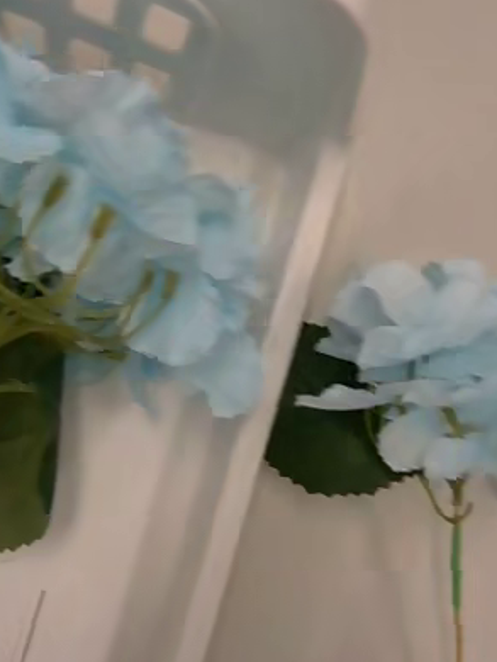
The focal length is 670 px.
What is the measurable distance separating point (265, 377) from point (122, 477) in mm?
82

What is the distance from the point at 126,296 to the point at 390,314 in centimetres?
9.9

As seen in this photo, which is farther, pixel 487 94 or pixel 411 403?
pixel 487 94

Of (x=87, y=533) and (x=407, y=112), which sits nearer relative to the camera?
(x=87, y=533)

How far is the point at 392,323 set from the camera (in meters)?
0.258

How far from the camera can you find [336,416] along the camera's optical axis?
0.912 ft

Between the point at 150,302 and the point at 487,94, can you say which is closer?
the point at 150,302

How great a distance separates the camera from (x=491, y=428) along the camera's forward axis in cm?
25.6

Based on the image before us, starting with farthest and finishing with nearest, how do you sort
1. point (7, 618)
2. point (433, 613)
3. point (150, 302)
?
1. point (433, 613)
2. point (7, 618)
3. point (150, 302)

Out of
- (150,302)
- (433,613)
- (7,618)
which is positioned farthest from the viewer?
(433,613)

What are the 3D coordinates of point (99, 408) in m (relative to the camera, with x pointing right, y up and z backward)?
(-0.066, -0.034, -0.295)

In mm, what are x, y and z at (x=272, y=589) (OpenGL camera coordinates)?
(11, -123, -311)

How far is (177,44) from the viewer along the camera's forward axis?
0.864 feet

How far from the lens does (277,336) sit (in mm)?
276

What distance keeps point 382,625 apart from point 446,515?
64 millimetres

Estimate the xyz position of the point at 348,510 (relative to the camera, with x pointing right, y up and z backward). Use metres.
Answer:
(0.049, -0.088, -0.322)

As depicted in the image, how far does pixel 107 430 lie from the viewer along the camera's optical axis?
0.295 m

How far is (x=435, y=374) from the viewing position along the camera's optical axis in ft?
0.847

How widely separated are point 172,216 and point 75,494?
0.467 feet

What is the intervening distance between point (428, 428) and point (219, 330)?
3.63 inches

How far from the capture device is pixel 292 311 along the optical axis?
27.9cm

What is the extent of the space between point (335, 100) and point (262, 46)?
0.118 ft

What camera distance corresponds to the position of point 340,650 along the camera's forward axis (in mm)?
318
